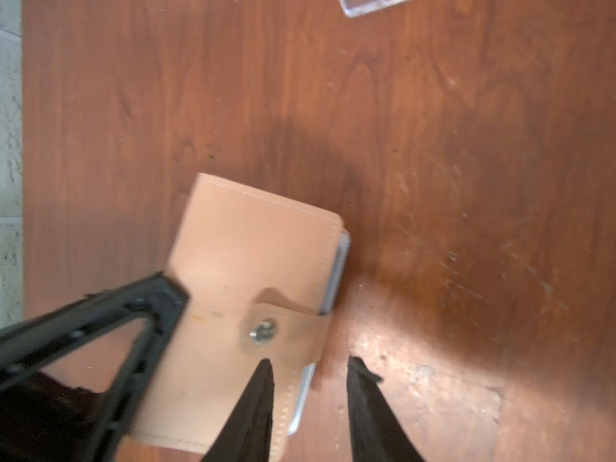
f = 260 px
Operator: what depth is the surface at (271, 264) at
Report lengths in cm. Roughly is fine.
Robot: 11
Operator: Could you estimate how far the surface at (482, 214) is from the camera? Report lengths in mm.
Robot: 108
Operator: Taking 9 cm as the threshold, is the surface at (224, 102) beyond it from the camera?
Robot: yes
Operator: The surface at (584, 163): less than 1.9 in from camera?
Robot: no
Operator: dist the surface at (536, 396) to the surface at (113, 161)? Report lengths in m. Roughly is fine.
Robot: 0.34
